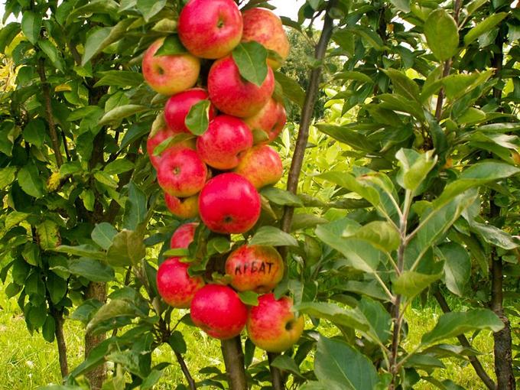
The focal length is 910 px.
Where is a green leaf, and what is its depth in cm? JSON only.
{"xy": [462, 324], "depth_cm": 97.2}
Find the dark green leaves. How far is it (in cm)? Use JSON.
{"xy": [441, 34], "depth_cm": 123.3}
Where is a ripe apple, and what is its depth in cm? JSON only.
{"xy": [237, 89], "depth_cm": 106.5}
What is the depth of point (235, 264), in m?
1.113
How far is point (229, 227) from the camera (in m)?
1.087
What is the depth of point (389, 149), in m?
1.354
